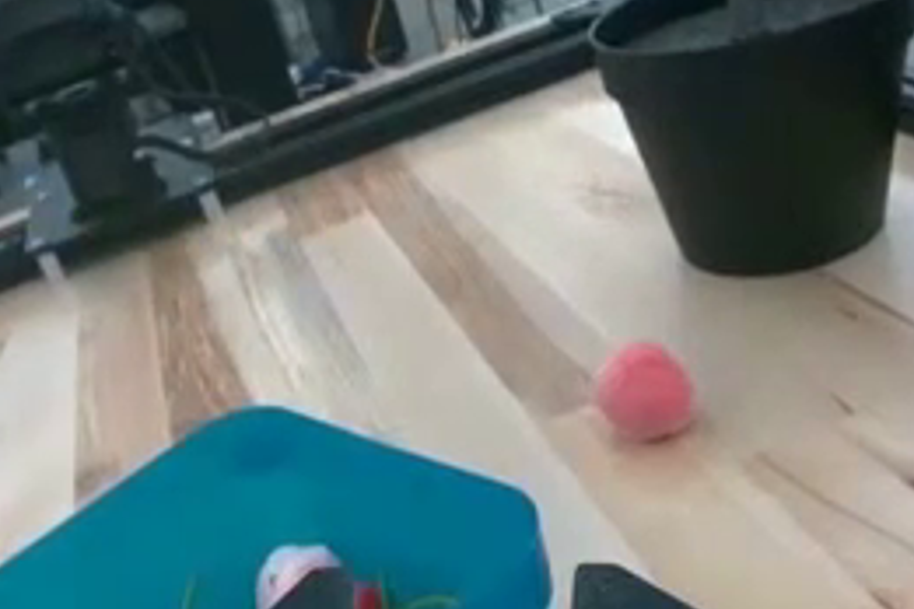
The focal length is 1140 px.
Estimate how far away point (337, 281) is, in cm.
57.2
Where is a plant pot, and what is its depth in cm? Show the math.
Pixel: (761, 110)
Edges: (639, 146), (898, 85)
Span in pixels = sqrt((898 - 639)^2 + (146 - 85)^2) = 266 px
Physical span: about 9.4 cm
Distance = focal length * physical span / span in pixels = 1140 * 9.4 / 266 = 40.3 cm
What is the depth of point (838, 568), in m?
0.306
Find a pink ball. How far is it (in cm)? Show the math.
Pixel: (646, 393)
Edges: (644, 344), (644, 439)
Span in pixels = 439 - 344 = 95 px
Physical span: about 3.2 cm
Distance = focal length * physical span / span in pixels = 1140 * 3.2 / 95 = 38.4 cm
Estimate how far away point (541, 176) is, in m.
0.609
